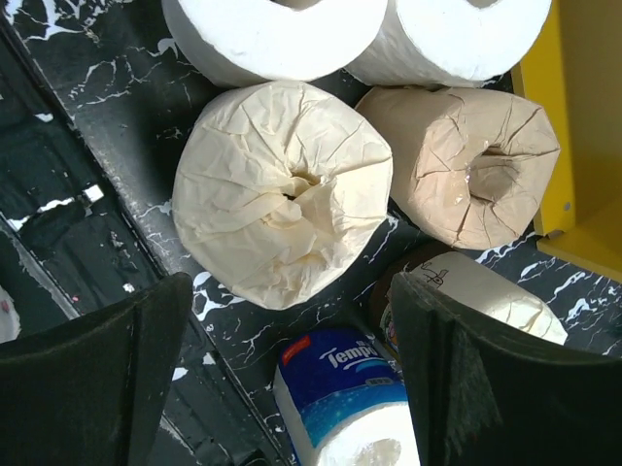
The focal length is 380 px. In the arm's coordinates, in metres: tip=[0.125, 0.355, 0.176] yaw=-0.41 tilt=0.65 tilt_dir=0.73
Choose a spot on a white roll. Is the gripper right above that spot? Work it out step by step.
White roll: at (243, 43)
Where the gripper would land: (271, 253)
Offset right in the picture ≈ -0.006 m
Offset up in the picture ≈ 0.093 m
Picture right, in the arm's axes = (cos(yaw), sin(yaw)) = (cos(-0.41), sin(-0.41)) = (0.917, -0.399)
Picture up, in the arm's axes = (-sin(yaw), cos(yaw)) = (0.399, 0.917)
Move = offset right × picture right + offset up × picture up = -0.006 × (0.917, -0.399) + 0.093 × (0.399, 0.917) = (0.032, 0.088) m
Goal = tip + move = (0.125, 0.355) + (0.032, 0.088) = (0.157, 0.443) m
Length of the move = √(0.032² + 0.088²) = 0.094 m
Lined up (within 0.02 m)? 0.094 ≥ 0.02, so no
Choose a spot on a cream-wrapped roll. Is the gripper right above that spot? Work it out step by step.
Cream-wrapped roll: at (284, 179)
Where the gripper would land: (271, 253)
Offset right in the picture ≈ 0.009 m
Offset up in the picture ≈ 0.034 m
Picture right, in the arm's axes = (cos(yaw), sin(yaw)) = (cos(-0.41), sin(-0.41)) = (0.917, -0.399)
Picture up, in the arm's axes = (-sin(yaw), cos(yaw)) = (0.399, 0.917)
Move = offset right × picture right + offset up × picture up = 0.009 × (0.917, -0.399) + 0.034 × (0.399, 0.917) = (0.022, 0.028) m
Goal = tip + move = (0.125, 0.355) + (0.022, 0.028) = (0.147, 0.383) m
Length of the move = √(0.022² + 0.028²) = 0.036 m
Lined up (within 0.02 m)? 0.036 ≥ 0.02, so no
